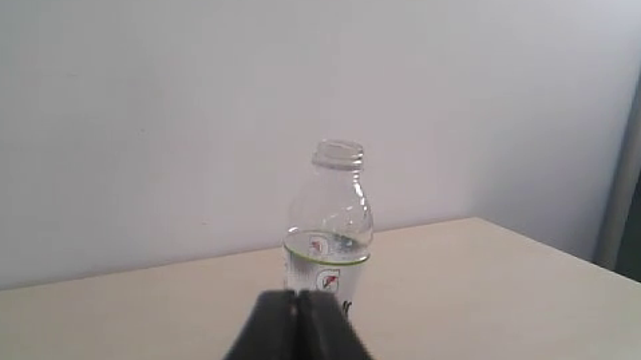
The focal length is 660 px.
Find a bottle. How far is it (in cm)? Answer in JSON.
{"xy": [329, 234], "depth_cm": 50.4}
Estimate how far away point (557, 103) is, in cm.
114.7
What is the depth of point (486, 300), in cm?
75.3
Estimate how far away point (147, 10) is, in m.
0.66
